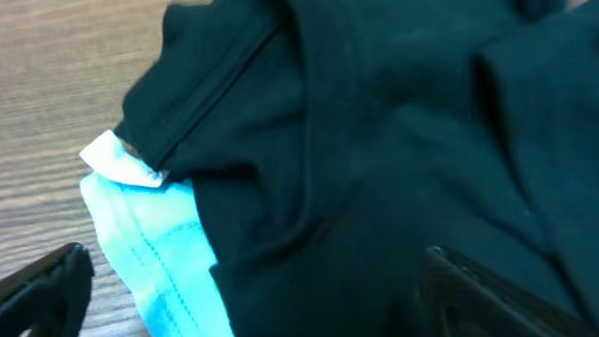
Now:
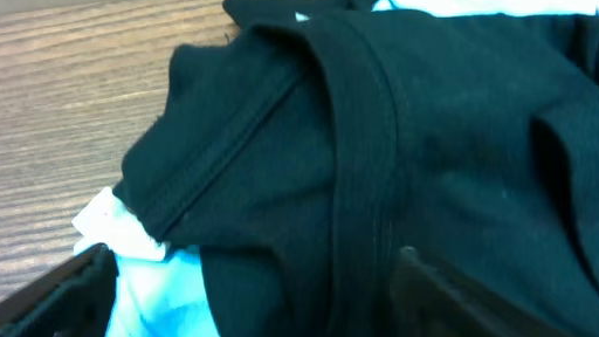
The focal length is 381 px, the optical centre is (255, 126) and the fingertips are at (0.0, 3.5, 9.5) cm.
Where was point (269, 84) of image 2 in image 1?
[251, 32]
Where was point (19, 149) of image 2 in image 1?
[25, 103]
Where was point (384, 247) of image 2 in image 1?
[348, 165]
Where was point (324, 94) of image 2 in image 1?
[298, 38]
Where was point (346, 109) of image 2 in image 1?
[315, 47]
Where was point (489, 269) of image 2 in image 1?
[438, 185]
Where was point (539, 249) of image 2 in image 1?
[480, 168]
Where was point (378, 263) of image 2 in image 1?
[344, 177]
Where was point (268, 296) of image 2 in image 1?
[251, 208]
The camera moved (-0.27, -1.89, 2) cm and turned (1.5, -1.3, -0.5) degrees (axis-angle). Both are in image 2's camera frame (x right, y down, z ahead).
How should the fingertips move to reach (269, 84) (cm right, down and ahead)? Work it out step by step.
Same point in image 1: (251, 32)
Lens distortion: small
With the camera's turn undone = (251, 32) rotated by (-1.5, 1.3, 0.5) degrees = (260, 43)
Shift in y = 43 - 84 = -41 px
Pixels from centre = 43 - 126 = -83 px
Depth = (focal length * move down - pixels from centre * move ahead) / shift = (381 * (-1.89) - (-83) * 2) / (-41) = (-720.09 - (-166)) / (-41) = -554.09 / (-41) = 13.5 cm
Right of the camera = (x - centre x) * depth / focal length = (269 - 255) * 13.5 / 381 = 0.5 cm
Down from the camera = (y - centre y) * depth / focal length = (84 - 126) * 13.5 / 381 = -1.5 cm
Offset = (right, down, depth) - fingertips = (0.5, -1.5, 13.5) - (0.0, 3.5, 9.5) = (0.5, -5.0, 4.0) cm
If I closed now, would that point be between the fingertips? no
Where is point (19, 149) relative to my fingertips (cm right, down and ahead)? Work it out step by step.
Same point in image 1: (25, 103)
Lens distortion: small
With the camera's turn undone = (25, 103) rotated by (-1.5, 1.3, 0.5) degrees = (37, 111)
Shift in y = 111 - 149 = -38 px
Pixels from centre = 111 - 126 = -15 px
Depth = (focal length * move down - pixels from centre * move ahead) / shift = (381 * (-1.89) - (-15) * 2) / (-38) = (-720.09 - (-30)) / (-38) = -690.09 / (-38) = 18.2 cm
Right of the camera = (x - centre x) * depth / focal length = (19 - 255) * 18.2 / 381 = -11.3 cm
Down from the camera = (y - centre y) * depth / focal length = (149 - 126) * 18.2 / 381 = 1.1 cm
Offset = (right, down, depth) - fingertips = (-11.3, 1.1, 18.2) - (0.0, 3.5, 9.5) = (-11.3, -2.4, 8.7) cm
If I closed now, would that point be between the fingertips? no
